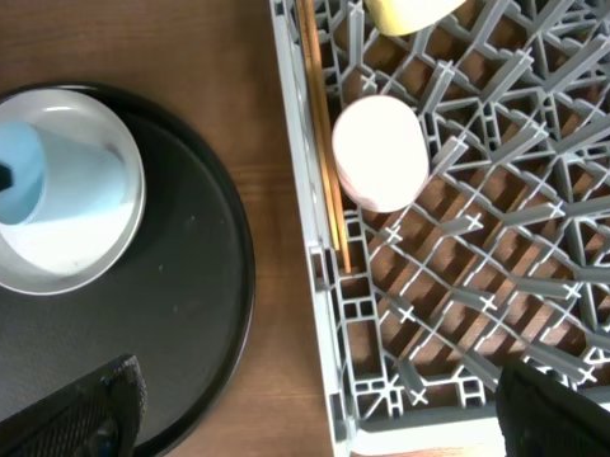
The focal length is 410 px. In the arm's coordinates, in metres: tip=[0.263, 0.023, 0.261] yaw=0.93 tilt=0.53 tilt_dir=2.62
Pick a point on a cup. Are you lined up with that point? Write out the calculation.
Cup: at (69, 173)
Spot straight below the gripper: (341, 297)
Offset right in the picture ~ -0.214 m
Offset up in the picture ~ 0.098 m
Picture right, in the arm's axes = (cos(yaw), sin(yaw)) = (cos(0.93), sin(0.93)) = (0.598, 0.802)
Picture up, in the arm's axes = (-sin(yaw), cos(yaw)) = (-0.802, 0.598)
Move = offset right * picture right + offset up * picture up = -0.214 * (0.598, 0.802) + 0.098 * (-0.802, 0.598) = (-0.207, -0.113) m
New position = tip + move = (0.263, 0.023) + (-0.207, -0.113) = (0.056, -0.090) m
Length of the move = sqrt((-0.207)**2 + (-0.113)**2) = 0.236 m
Lined up (within 0.02 m)? 0.236 >= 0.02, so no
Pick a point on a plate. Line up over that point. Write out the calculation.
Plate: at (43, 258)
Spot straight below the gripper: (341, 297)
Offset right in the picture ~ -0.281 m
Offset up in the picture ~ 0.032 m
Picture right, in the arm's axes = (cos(yaw), sin(yaw)) = (cos(0.93), sin(0.93)) = (0.598, 0.802)
Picture up, in the arm's axes = (-sin(yaw), cos(yaw)) = (-0.802, 0.598)
Move = offset right * picture right + offset up * picture up = -0.281 * (0.598, 0.802) + 0.032 * (-0.802, 0.598) = (-0.194, -0.206) m
New position = tip + move = (0.263, 0.023) + (-0.194, -0.206) = (0.069, -0.183) m
Length of the move = sqrt((-0.194)**2 + (-0.206)**2) = 0.283 m
Lined up before the move (within 0.02 m)? 0.283 >= 0.02, so no
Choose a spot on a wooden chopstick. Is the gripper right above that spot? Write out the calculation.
Wooden chopstick: at (319, 113)
Spot straight below the gripper: (341, 297)
Offset right in the picture ~ -0.019 m
Offset up in the picture ~ 0.156 m
Picture right, in the arm's axes = (cos(yaw), sin(yaw)) = (cos(0.93), sin(0.93)) = (0.598, 0.802)
Picture up, in the arm's axes = (-sin(yaw), cos(yaw)) = (-0.802, 0.598)
Move = offset right * picture right + offset up * picture up = -0.019 * (0.598, 0.802) + 0.156 * (-0.802, 0.598) = (-0.136, 0.078) m
New position = tip + move = (0.263, 0.023) + (-0.136, 0.078) = (0.127, 0.101) m
Length of the move = sqrt((-0.136)**2 + 0.078**2) = 0.157 m
Lined up (within 0.02 m)? 0.157 >= 0.02, so no
